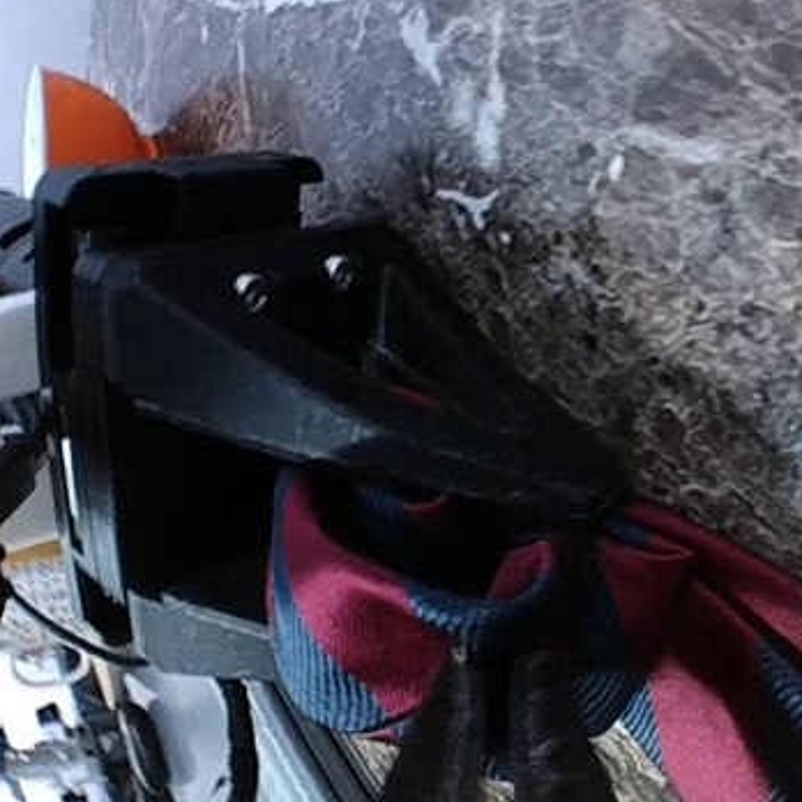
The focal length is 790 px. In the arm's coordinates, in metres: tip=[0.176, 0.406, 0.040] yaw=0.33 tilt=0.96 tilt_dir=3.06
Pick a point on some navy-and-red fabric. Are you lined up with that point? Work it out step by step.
Navy-and-red fabric: pixel (793, 724)
Where the gripper would land, going straight down: (656, 612)
Offset right in the image ≈ 0.033 m
Offset up in the image ≈ 0.000 m
Image right, in the arm's axes = (cos(yaw), sin(yaw)) = (cos(0.33), sin(0.33)) = (0.946, 0.324)
Image up, in the arm's axes = (-sin(yaw), cos(yaw)) = (-0.324, 0.946)
Move = offset right · image right + offset up · image up = 0.033 · (0.946, 0.324) + 0.000 · (-0.324, 0.946) = (0.031, 0.011) m
Target = tip + move = (0.176, 0.406) + (0.031, 0.011) = (0.207, 0.417) m
Length of the move = √(0.031² + 0.011²) = 0.033 m
Lined up (within 0.02 m)? 0.033 ≥ 0.02, so no
